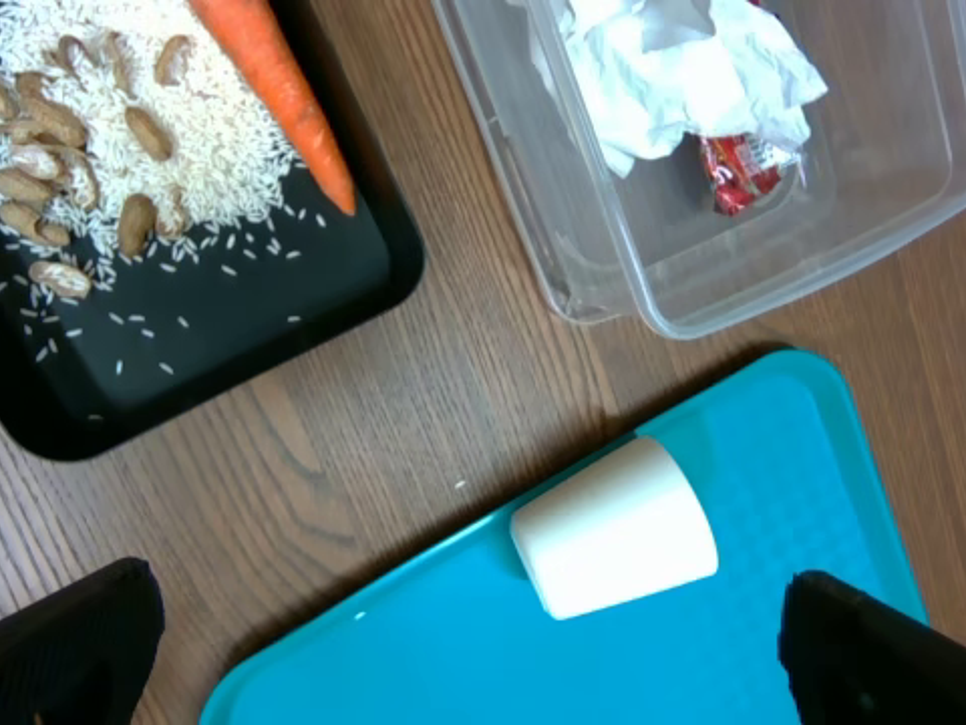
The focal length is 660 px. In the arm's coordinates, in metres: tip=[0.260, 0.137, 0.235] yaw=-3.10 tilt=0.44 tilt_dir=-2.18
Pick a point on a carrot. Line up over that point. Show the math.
Carrot: pixel (262, 61)
Spot straight below the gripper: (334, 379)
Error right in the picture ≈ -0.031 m
Error up in the picture ≈ 0.141 m
Picture right, in the arm's axes = (cos(yaw), sin(yaw)) = (cos(-3.10), sin(-3.10)) = (-0.999, -0.042)
Picture up, in the arm's axes = (-sin(yaw), cos(yaw)) = (0.042, -0.999)
Move = error right × picture right + error up × picture up = -0.031 × (-0.999, -0.042) + 0.141 × (0.042, -0.999) = (0.037, -0.140) m
Goal = tip + move = (0.260, 0.137) + (0.037, -0.140) = (0.297, -0.003) m
Length of the move = √(0.037² + (-0.140)²) = 0.145 m
Lined up to begin with (within 0.02 m)? 0.145 ≥ 0.02, so no
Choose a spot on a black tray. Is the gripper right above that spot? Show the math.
Black tray: pixel (266, 313)
Spot straight below the gripper: (334, 379)
Error right in the picture ≈ -0.032 m
Error up in the picture ≈ 0.033 m
Picture right, in the arm's axes = (cos(yaw), sin(yaw)) = (cos(-3.10), sin(-3.10)) = (-0.999, -0.042)
Picture up, in the arm's axes = (-sin(yaw), cos(yaw)) = (0.042, -0.999)
Move = error right × picture right + error up × picture up = -0.032 × (-0.999, -0.042) + 0.033 × (0.042, -0.999) = (0.033, -0.032) m
Goal = tip + move = (0.260, 0.137) + (0.033, -0.032) = (0.293, 0.105) m
Length of the move = √(0.033² + (-0.032)²) = 0.046 m
Lined up (within 0.02 m)? 0.046 ≥ 0.02, so no
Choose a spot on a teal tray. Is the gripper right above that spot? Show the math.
Teal tray: pixel (441, 647)
Spot straight below the gripper: (334, 379)
Error right in the picture ≈ 0.056 m
Error up in the picture ≈ -0.150 m
Picture right, in the arm's axes = (cos(yaw), sin(yaw)) = (cos(-3.10), sin(-3.10)) = (-0.999, -0.042)
Picture up, in the arm's axes = (-sin(yaw), cos(yaw)) = (0.042, -0.999)
Move = error right × picture right + error up × picture up = 0.056 × (-0.999, -0.042) + (-0.150) × (0.042, -0.999) = (-0.062, 0.147) m
Goal = tip + move = (0.260, 0.137) + (-0.062, 0.147) = (0.198, 0.284) m
Length of the move = √((-0.062)² + 0.147²) = 0.160 m
Lined up (within 0.02 m)? 0.160 ≥ 0.02, so no
